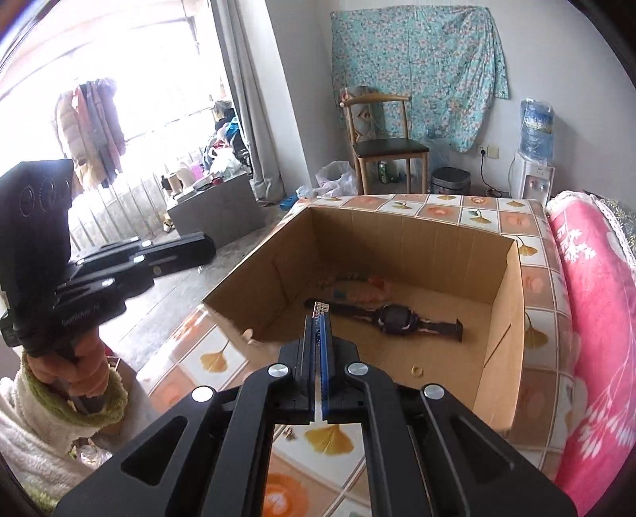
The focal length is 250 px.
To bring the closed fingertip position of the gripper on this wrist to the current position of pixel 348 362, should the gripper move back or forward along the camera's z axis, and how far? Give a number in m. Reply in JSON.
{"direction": "back", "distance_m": 0.043}

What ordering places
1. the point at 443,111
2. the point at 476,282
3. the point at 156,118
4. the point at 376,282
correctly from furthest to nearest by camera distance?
the point at 156,118
the point at 443,111
the point at 376,282
the point at 476,282

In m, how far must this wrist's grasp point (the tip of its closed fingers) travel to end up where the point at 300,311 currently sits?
0.226

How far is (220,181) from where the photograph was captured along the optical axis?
1335mm

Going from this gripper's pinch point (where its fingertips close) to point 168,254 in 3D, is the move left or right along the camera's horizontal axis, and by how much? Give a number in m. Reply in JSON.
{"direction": "left", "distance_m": 0.087}

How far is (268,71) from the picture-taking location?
4.021 feet

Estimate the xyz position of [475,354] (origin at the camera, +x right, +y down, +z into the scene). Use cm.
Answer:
(19.0, 10.9, 23.1)

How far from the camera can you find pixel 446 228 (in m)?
0.263

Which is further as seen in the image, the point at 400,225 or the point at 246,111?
the point at 246,111

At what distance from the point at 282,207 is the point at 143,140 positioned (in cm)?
160.6

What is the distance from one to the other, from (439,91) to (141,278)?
1.885 m

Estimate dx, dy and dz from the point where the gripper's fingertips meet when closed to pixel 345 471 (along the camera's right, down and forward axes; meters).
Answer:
(0.028, 0.165, 0.042)

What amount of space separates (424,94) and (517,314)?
1780mm

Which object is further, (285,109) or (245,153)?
(245,153)

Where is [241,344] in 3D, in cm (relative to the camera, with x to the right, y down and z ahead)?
(-7.8, 8.7, 24.2)

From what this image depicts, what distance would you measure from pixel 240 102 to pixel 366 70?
960 mm

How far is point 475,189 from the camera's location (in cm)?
148.5

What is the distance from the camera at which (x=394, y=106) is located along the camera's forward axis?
147.4cm

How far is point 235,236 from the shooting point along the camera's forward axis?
1533 mm

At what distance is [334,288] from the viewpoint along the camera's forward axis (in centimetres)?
37.2

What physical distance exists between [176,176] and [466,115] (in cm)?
203.7

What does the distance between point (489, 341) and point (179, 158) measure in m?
2.695

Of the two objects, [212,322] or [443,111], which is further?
[443,111]

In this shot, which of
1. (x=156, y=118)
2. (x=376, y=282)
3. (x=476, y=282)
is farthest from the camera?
(x=156, y=118)

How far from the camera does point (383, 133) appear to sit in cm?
166.1

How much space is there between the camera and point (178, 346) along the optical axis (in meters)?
0.337

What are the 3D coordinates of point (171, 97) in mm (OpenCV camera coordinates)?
(-1459, -1675, 1729)
